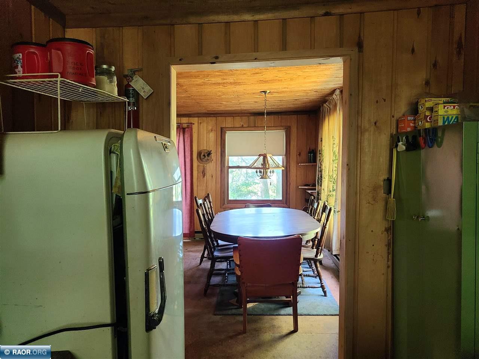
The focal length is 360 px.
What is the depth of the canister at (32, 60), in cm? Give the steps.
Edges: (11, 60), (48, 60)
Actual size ≈ 13.2 cm
Size in pixels = 48 − 11 = 37 px
Distance from the camera = focal length × actual size ÷ size in pixels = 360 × 13.2 ÷ 37 = 128.4 cm
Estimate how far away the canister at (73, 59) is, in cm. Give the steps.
Edges: (49, 62), (94, 62)
Actual size ≈ 16.6 cm
Size in pixels = 94 − 49 = 45 px
Distance from the camera = focal length × actual size ÷ size in pixels = 360 × 16.6 ÷ 45 = 132.8 cm
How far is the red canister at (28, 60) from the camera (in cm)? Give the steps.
Edges: (11, 60), (48, 60)
Actual size ≈ 13.2 cm
Size in pixels = 48 − 11 = 37 px
Distance from the camera = focal length × actual size ÷ size in pixels = 360 × 13.2 ÷ 37 = 128.4 cm
